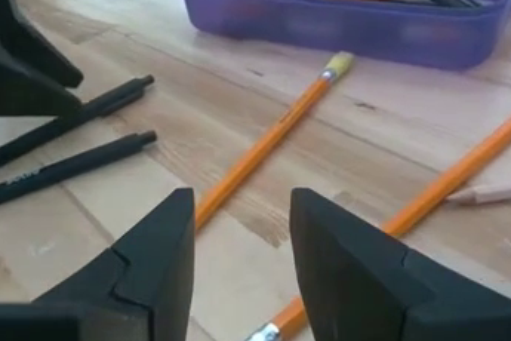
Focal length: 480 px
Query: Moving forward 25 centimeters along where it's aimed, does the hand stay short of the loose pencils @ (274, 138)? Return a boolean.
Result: false
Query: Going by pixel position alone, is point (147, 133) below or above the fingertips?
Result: Point (147, 133) appears above the fingertips in the picture.
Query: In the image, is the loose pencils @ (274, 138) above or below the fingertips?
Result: The loose pencils @ (274, 138) appears above the fingertips in the image.
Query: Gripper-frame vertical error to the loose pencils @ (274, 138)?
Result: You'd move 1.5 inches down.
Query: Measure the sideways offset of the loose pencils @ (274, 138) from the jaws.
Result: Estimate: 1.1 inches to the right.
